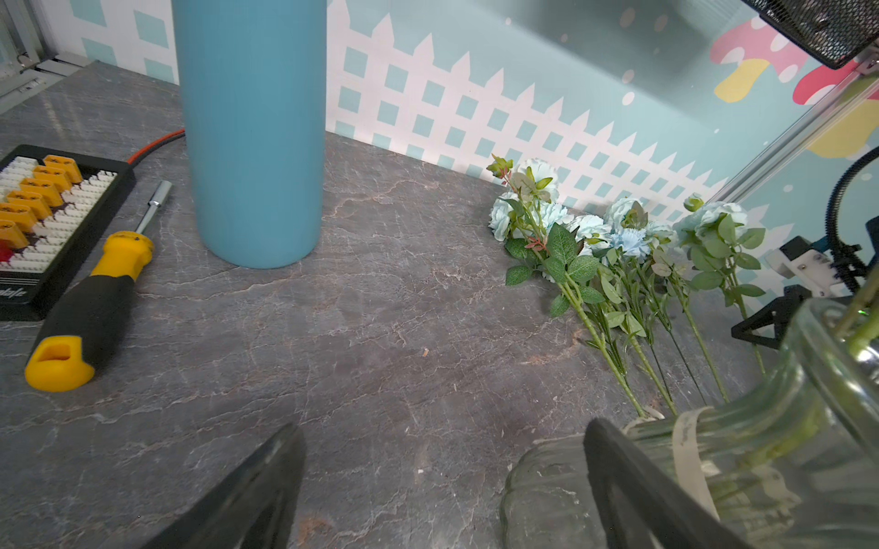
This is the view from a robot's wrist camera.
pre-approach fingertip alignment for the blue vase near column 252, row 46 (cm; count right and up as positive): (-10.2, 11.2)
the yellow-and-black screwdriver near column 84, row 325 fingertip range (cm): 22.4
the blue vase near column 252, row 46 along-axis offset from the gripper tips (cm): 13.3
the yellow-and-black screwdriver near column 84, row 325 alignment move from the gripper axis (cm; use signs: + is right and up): (-20.7, -2.0)
